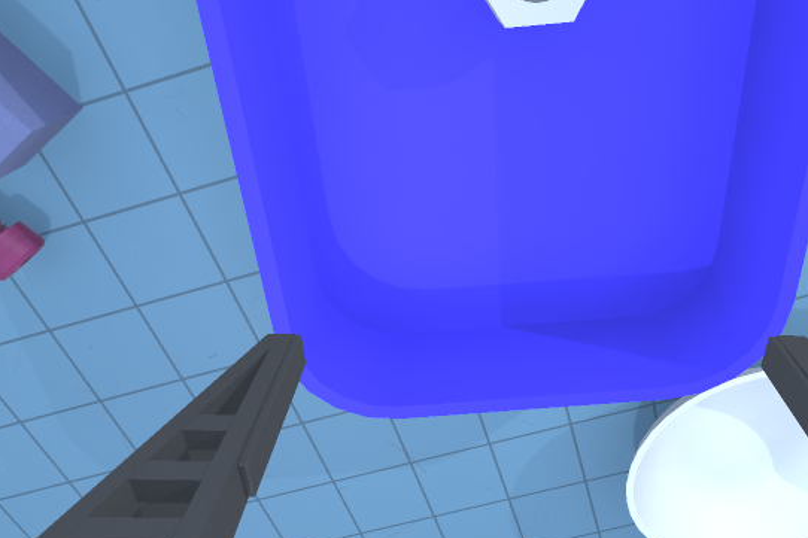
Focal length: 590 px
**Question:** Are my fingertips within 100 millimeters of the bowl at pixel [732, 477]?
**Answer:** nope

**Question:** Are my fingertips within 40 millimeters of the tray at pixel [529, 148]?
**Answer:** nope

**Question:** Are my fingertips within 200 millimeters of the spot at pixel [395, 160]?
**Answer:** yep

